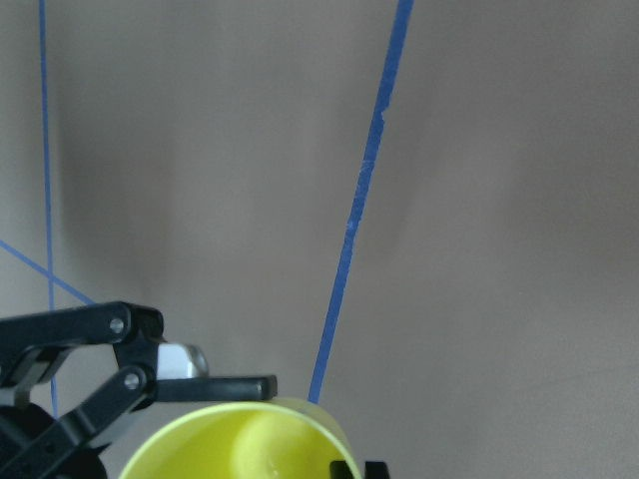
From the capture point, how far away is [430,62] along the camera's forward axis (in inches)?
11.05

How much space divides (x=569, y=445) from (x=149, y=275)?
15.51 inches

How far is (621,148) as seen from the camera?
24.1cm

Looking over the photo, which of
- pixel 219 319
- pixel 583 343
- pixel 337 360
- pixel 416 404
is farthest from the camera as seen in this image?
pixel 219 319

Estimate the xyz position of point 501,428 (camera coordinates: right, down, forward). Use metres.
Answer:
(0.123, 0.129, 0.312)

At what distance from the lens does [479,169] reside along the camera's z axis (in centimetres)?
28.0

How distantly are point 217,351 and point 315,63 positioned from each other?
282 mm

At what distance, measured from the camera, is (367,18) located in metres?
0.295

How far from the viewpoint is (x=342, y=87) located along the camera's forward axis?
12.40 inches

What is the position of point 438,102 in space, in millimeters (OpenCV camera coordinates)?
(73, -84, 284)

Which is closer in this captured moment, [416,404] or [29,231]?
[416,404]

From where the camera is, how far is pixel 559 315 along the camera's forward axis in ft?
0.906

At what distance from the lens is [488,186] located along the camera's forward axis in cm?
28.0

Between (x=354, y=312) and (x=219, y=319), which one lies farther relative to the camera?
(x=219, y=319)

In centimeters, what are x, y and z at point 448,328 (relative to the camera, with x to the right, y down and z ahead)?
(8.8, 6.2, 31.5)

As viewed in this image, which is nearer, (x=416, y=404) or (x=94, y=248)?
(x=416, y=404)

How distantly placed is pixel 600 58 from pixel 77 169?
487 mm

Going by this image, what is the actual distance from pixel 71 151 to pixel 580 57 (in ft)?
1.582

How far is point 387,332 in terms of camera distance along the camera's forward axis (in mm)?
342

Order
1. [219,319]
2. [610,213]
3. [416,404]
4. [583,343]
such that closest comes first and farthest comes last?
[610,213] < [583,343] < [416,404] < [219,319]

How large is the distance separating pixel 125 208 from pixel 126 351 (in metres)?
0.326

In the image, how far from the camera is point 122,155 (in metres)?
0.455

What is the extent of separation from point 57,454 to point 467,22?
0.952 feet
